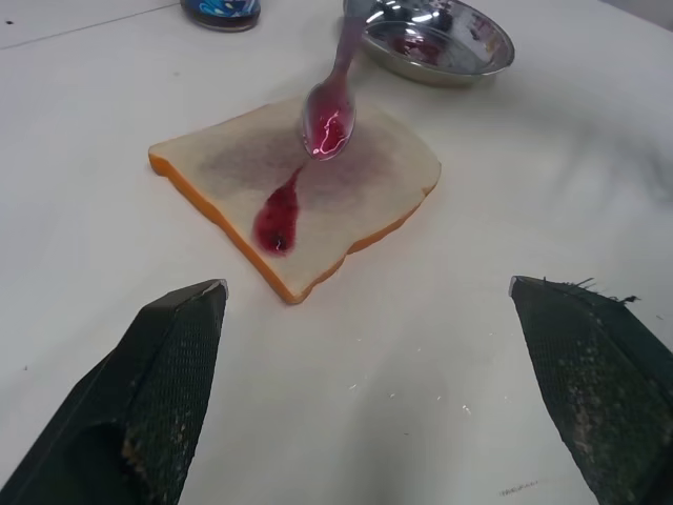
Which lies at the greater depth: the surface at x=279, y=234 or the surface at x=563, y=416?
The surface at x=279, y=234.
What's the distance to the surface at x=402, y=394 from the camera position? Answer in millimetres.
163 mm.
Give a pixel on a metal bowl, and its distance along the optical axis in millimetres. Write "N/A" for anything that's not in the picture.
x=442, y=36, 359 mm
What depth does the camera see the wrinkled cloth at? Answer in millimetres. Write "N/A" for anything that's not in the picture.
N/A
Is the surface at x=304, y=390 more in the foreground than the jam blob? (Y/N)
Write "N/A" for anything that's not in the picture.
Y.
